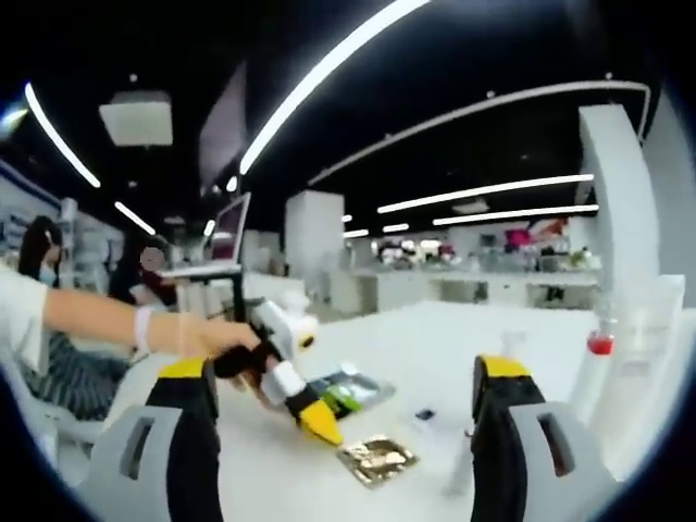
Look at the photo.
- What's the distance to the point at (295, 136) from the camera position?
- Depth: 316.2cm.
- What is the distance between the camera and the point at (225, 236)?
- The depth is 77.3cm.
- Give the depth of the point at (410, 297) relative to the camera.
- I'd say 280.9cm.
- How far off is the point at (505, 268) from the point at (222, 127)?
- Close to 478.5cm.
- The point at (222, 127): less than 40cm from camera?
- no
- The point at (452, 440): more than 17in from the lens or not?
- no
